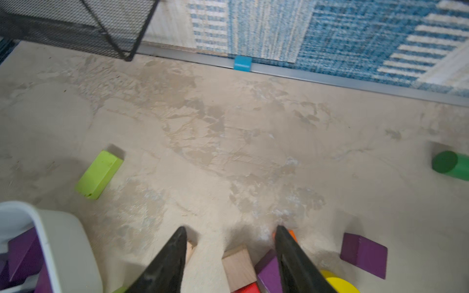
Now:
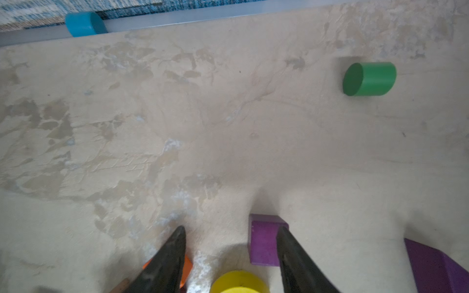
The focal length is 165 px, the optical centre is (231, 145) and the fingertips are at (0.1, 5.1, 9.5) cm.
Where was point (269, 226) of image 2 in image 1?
[374, 246]
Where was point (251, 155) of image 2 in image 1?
[351, 189]
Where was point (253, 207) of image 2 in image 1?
[347, 228]
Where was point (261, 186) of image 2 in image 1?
[355, 215]
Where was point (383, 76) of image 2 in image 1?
out of view
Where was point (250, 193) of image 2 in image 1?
[346, 217]
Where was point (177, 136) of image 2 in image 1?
[296, 156]
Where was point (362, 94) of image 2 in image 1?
[450, 175]
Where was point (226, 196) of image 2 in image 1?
[327, 213]
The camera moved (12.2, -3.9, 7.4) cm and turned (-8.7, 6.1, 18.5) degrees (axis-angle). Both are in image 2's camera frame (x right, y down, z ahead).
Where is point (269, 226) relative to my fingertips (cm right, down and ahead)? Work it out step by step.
In image 1: (374, 246)
Lens distortion: small
With the camera's turn undone = (374, 246) rotated by (8.7, -6.1, -18.5) degrees = (356, 168)
Disparity in x = 356 − 269 = 87 px
Pixels from centre = 356 − 231 = 125 px
Depth = (focal length × move right − pixels from centre × move ahead) ÷ disparity = (165 × 12.2 − 125 × 7.4) ÷ 87 = (2013 − 925) ÷ 87 = 1088 ÷ 87 = 12.5 cm
Right of the camera ≈ 2.8 cm
Down from the camera ≈ 5.7 cm
Offset = (right, down, depth) − fingertips = (2.8, 5.7, 12.5) − (0.1, 5.1, 9.5) = (2.7, 0.6, 3.0) cm
Would the fingertips close on that exact spot? no
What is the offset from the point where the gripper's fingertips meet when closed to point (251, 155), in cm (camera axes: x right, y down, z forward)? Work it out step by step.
In image 1: (351, 189)
Lens distortion: small
With the camera's turn undone = (351, 189) rotated by (8.7, -6.1, -18.5) degrees = (328, 127)
Disparity in x = 328 − 251 = 77 px
Pixels from centre = 328 − 231 = 97 px
Depth = (focal length × move right − pixels from centre × move ahead) ÷ disparity = (165 × 12.2 − 97 × 7.4) ÷ 77 = (2013 − 717.8) ÷ 77 = 1295.2 ÷ 77 = 16.8 cm
Right of the camera = (x − centre x) × depth ÷ focal length = (251 − 231) × 16.8 ÷ 165 = 2.0 cm
Down from the camera = (y − centre y) × depth ÷ focal length = (155 − 145) × 16.8 ÷ 165 = 1.0 cm
Offset = (right, down, depth) − fingertips = (2.0, 1.0, 16.8) − (0.1, 5.1, 9.5) = (1.9, -4.1, 7.3) cm
Would the fingertips close on that exact spot? no
